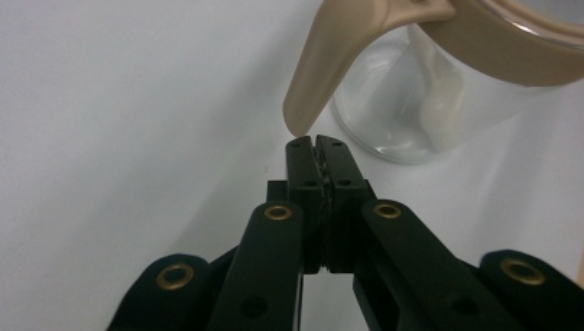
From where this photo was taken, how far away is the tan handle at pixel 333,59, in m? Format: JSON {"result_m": 0.097}
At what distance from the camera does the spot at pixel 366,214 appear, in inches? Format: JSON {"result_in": 2.9}
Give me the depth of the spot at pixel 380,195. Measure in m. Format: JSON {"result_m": 0.157}
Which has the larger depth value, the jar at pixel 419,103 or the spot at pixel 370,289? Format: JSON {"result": "jar at pixel 419,103"}
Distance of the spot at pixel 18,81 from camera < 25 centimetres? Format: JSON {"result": true}
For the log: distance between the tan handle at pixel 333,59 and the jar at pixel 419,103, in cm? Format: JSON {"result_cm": 10.0}
